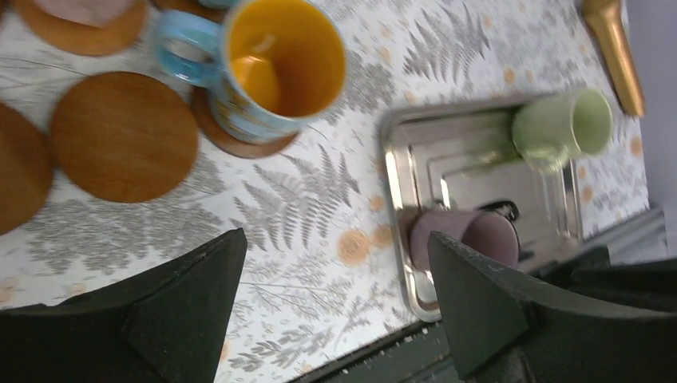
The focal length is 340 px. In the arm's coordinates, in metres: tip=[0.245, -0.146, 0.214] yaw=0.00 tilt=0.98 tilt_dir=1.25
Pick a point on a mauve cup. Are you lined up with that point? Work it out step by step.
Mauve cup: at (481, 227)
Going straight down, the gripper lands at: (247, 219)
Error right in the image ~ 0.247 m
Error up in the image ~ -0.010 m
Image right, in the arm's axes = (cos(yaw), sin(yaw)) = (cos(0.00), sin(0.00)) = (1.000, 0.000)
Image up, in the arm's axes = (-sin(yaw), cos(yaw)) = (0.000, 1.000)
Move = error right * image right + error up * image up = 0.247 * (1.000, 0.000) + (-0.010) * (0.000, 1.000) = (0.247, -0.010) m
Target = tip + move = (0.245, -0.146) + (0.247, -0.010) = (0.492, -0.156) m
Length of the move = sqrt(0.247**2 + (-0.010)**2) = 0.247 m
Lined up (within 0.02 m)? 0.247 >= 0.02, so no
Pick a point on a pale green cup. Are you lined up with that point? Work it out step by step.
Pale green cup: at (563, 124)
Going straight down, the gripper lands at: (247, 219)
Error right in the image ~ 0.360 m
Error up in the image ~ 0.115 m
Image right, in the arm's axes = (cos(yaw), sin(yaw)) = (cos(0.00), sin(0.00)) = (1.000, 0.000)
Image up, in the arm's axes = (-sin(yaw), cos(yaw)) = (0.000, 1.000)
Move = error right * image right + error up * image up = 0.360 * (1.000, 0.000) + 0.115 * (0.000, 1.000) = (0.360, 0.115) m
Target = tip + move = (0.245, -0.146) + (0.360, 0.115) = (0.605, -0.031) m
Length of the move = sqrt(0.360**2 + 0.115**2) = 0.378 m
Lined up (within 0.02 m)? 0.378 >= 0.02, so no
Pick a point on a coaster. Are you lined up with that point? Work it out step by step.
Coaster: at (123, 125)
Going straight down, the gripper lands at: (247, 219)
Error right in the image ~ -0.105 m
Error up in the image ~ 0.079 m
Image right, in the arm's axes = (cos(yaw), sin(yaw)) = (cos(0.00), sin(0.00)) = (1.000, 0.000)
Image up, in the arm's axes = (-sin(yaw), cos(yaw)) = (0.000, 1.000)
Move = error right * image right + error up * image up = -0.105 * (1.000, 0.000) + 0.079 * (0.000, 1.000) = (-0.105, 0.079) m
Target = tip + move = (0.245, -0.146) + (-0.105, 0.079) = (0.140, -0.067) m
Length of the move = sqrt((-0.105)**2 + 0.079**2) = 0.131 m
Lined up (within 0.02 m)? 0.131 >= 0.02, so no
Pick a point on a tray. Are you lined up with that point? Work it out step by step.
Tray: at (457, 167)
Going straight down, the gripper lands at: (247, 219)
Error right in the image ~ 0.266 m
Error up in the image ~ 0.064 m
Image right, in the arm's axes = (cos(yaw), sin(yaw)) = (cos(0.00), sin(0.00)) = (1.000, 0.000)
Image up, in the arm's axes = (-sin(yaw), cos(yaw)) = (0.000, 1.000)
Move = error right * image right + error up * image up = 0.266 * (1.000, 0.000) + 0.064 * (0.000, 1.000) = (0.266, 0.064) m
Target = tip + move = (0.245, -0.146) + (0.266, 0.064) = (0.511, -0.082) m
Length of the move = sqrt(0.266**2 + 0.064**2) = 0.274 m
Lined up (within 0.02 m)? 0.274 >= 0.02, so no
